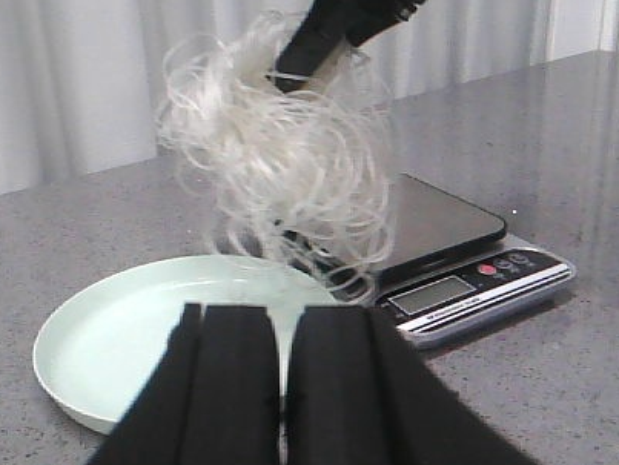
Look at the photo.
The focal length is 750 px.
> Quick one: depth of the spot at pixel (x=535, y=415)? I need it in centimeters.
About 41.0 centimeters.
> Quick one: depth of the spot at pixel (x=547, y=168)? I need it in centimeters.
About 75.3 centimeters.
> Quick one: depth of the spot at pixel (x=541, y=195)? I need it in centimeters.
About 68.7 centimeters.
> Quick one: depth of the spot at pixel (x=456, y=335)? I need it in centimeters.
About 46.8 centimeters.
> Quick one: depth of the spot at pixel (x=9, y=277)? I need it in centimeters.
About 57.7 centimeters.
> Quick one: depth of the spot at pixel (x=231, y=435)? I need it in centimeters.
About 8.3 centimeters.
